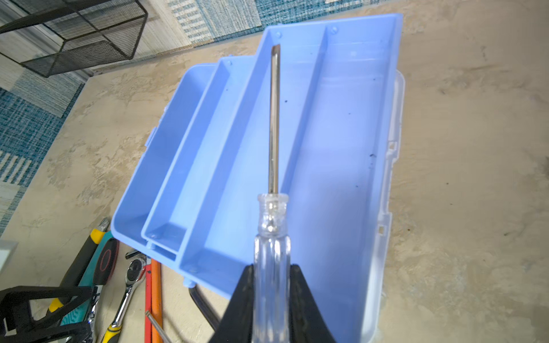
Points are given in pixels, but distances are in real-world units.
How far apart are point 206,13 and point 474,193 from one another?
55.8 cm

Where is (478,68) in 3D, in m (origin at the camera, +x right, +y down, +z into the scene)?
(0.268, -0.122, 0.250)

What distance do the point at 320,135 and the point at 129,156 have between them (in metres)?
0.42

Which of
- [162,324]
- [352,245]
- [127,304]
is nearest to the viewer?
[352,245]

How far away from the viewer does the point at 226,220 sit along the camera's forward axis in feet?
0.53

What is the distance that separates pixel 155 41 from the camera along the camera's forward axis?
516mm

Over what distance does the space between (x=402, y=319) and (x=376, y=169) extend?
0.17 metres

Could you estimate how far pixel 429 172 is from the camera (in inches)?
8.89

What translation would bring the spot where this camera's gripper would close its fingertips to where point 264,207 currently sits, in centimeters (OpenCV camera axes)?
(-0.2, -3.2, 0.5)

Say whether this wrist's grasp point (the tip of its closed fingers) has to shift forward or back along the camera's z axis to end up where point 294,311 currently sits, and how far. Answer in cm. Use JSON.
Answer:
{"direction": "back", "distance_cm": 2.6}

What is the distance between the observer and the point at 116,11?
1.461ft

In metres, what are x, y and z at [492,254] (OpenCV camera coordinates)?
(0.212, 0.077, 0.186)

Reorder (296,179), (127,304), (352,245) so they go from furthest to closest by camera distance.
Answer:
1. (127,304)
2. (296,179)
3. (352,245)

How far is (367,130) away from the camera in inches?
5.95

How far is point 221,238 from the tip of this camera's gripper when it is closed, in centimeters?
7.6

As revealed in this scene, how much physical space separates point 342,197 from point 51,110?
87.1 cm

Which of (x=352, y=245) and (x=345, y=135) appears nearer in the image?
(x=352, y=245)

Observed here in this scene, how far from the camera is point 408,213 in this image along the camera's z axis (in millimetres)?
218

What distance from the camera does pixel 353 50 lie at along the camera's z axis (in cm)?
18.5

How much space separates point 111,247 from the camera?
322 mm

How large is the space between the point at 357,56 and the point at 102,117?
24.08 inches

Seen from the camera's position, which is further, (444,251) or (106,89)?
(106,89)

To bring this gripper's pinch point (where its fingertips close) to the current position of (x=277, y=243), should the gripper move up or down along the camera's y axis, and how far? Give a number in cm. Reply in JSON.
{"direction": "up", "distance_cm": 1.7}

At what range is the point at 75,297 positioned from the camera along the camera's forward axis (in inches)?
11.68

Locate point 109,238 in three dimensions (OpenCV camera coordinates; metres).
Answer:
(-0.281, 0.113, 0.337)

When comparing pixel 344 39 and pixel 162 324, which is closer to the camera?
pixel 344 39

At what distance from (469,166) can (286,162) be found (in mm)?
219
